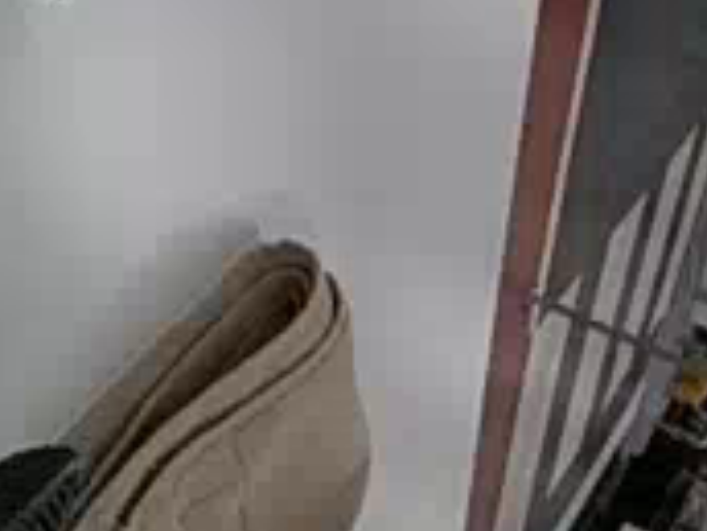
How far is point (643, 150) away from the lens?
4345 millimetres

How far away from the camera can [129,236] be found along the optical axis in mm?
336

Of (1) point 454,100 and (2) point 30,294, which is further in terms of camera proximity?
(1) point 454,100

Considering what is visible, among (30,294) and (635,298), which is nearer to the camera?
(30,294)

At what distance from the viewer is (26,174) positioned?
11.24 inches

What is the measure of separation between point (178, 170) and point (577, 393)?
5.04 m

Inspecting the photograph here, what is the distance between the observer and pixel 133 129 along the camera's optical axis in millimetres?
316

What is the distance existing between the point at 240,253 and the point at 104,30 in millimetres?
134

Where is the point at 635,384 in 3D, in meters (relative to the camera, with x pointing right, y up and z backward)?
(2.207, -0.931, -6.840)

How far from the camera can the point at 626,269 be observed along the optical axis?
4987mm

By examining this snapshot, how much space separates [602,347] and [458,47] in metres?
4.97

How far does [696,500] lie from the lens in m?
8.41

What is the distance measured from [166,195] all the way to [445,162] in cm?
24.2

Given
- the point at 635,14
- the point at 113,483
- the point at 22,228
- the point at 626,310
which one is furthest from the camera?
the point at 626,310

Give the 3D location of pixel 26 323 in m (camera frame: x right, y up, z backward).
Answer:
(-0.108, -0.019, -0.311)

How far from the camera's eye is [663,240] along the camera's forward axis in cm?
561.6

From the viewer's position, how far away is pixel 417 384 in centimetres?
65.0

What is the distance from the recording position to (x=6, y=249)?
29.1cm

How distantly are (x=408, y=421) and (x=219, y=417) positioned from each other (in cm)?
31.6

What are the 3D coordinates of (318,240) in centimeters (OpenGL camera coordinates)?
(-1.6, 1.3, -45.1)

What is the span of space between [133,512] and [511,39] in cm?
36.7

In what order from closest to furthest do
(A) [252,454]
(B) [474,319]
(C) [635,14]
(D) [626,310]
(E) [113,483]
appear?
1. (E) [113,483]
2. (A) [252,454]
3. (B) [474,319]
4. (C) [635,14]
5. (D) [626,310]

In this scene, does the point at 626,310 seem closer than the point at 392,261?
No
